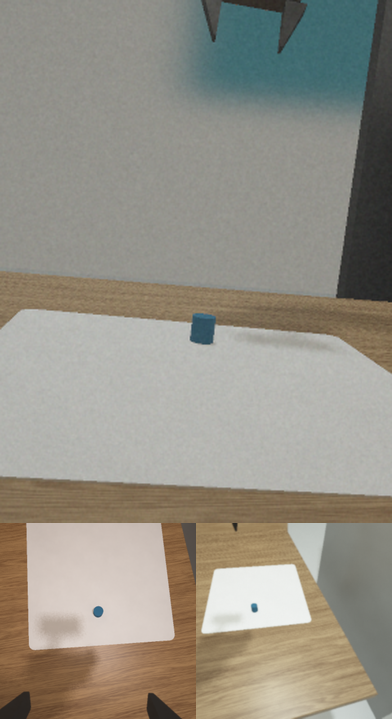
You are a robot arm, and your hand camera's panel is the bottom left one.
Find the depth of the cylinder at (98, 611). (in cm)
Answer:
39.4 cm.
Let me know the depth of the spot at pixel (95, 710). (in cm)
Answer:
39.1 cm.
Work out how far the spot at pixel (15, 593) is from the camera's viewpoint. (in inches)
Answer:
16.4 in.
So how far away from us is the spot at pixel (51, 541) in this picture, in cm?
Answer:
43.5 cm.
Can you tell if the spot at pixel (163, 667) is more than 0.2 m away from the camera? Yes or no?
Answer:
Yes.
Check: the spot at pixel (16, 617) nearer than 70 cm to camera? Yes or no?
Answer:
Yes.
